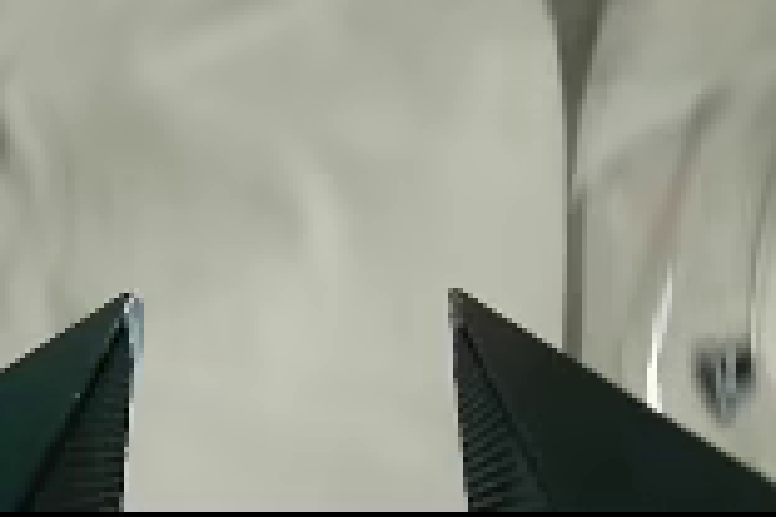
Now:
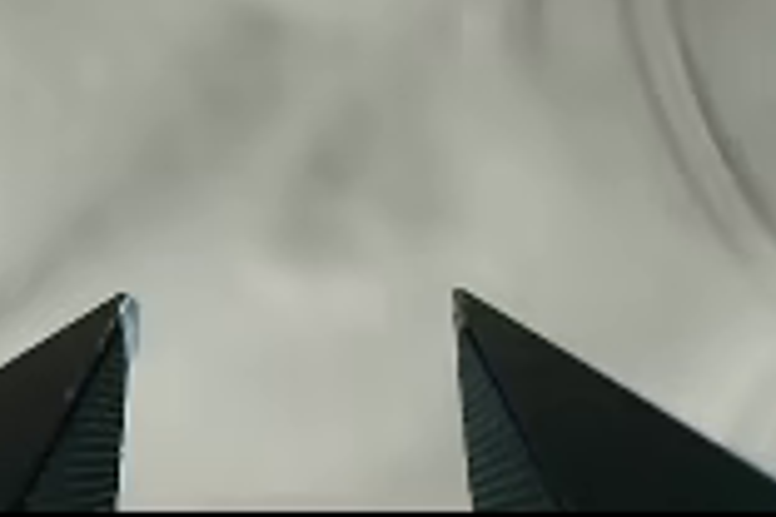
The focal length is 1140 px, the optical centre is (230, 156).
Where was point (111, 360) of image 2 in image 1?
on the gripper
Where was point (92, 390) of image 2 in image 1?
on the gripper
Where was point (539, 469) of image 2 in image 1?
on the gripper
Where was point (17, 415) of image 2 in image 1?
on the gripper
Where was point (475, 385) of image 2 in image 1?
on the gripper
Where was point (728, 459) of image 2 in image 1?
on the gripper
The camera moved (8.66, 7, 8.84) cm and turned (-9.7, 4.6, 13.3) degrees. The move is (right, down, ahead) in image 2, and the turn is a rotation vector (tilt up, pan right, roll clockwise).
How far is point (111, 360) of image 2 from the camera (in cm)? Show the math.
Match in image 1: it moves with the camera, so can't triangulate
Estimated depth ≈ 14.7 cm
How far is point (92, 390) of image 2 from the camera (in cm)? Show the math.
Match in image 1: it moves with the camera, so can't triangulate
Estimated depth ≈ 13.8 cm
